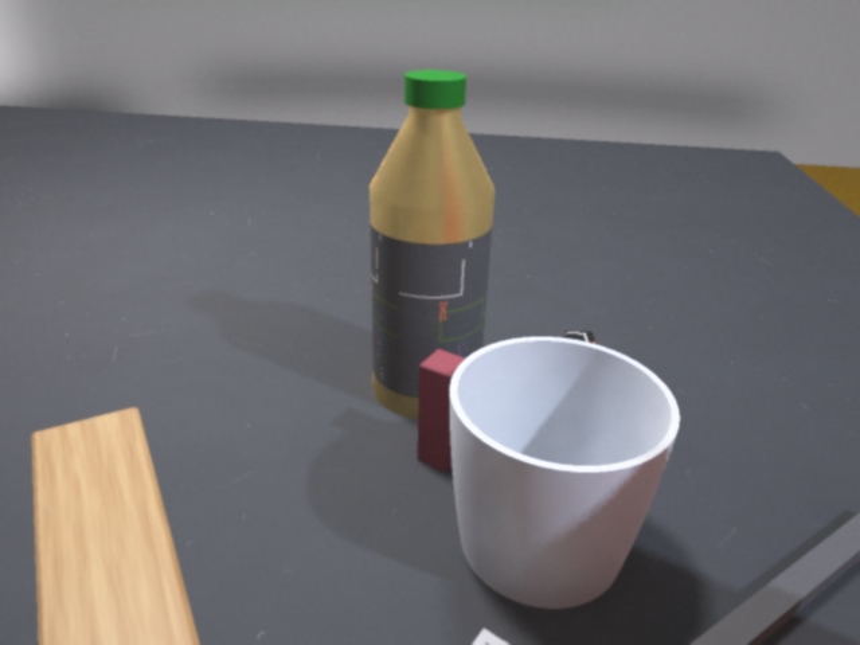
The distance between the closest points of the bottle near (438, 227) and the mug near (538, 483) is 5.4 cm.
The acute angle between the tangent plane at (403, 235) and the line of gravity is 1 degree.
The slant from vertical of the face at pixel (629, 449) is 6 degrees.
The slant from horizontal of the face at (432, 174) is 61 degrees.
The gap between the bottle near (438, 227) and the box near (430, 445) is 2.0 cm.
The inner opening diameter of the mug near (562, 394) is 8.4 cm.
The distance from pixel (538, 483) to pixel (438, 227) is 14.1 cm.
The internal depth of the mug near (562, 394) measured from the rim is 7.6 cm.
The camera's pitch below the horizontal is 30 degrees.
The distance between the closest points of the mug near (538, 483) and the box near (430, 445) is 1.6 cm.
